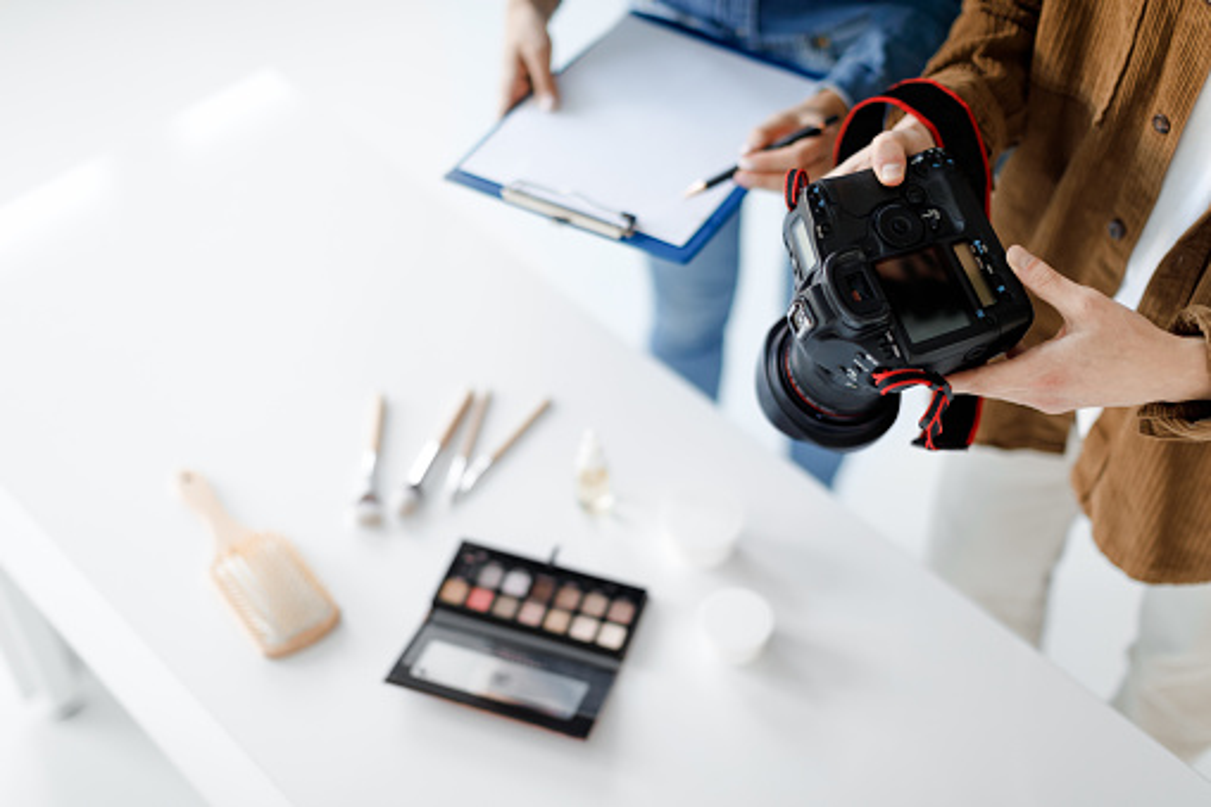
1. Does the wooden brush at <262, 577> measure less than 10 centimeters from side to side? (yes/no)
yes
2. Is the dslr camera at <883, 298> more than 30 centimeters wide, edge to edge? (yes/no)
no
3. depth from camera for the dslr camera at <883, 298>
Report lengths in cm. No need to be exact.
118 centimeters
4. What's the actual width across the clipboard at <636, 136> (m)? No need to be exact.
0.20 meters
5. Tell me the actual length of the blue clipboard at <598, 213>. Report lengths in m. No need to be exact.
0.30 meters
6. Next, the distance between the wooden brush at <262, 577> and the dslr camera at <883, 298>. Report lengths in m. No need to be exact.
0.50 meters
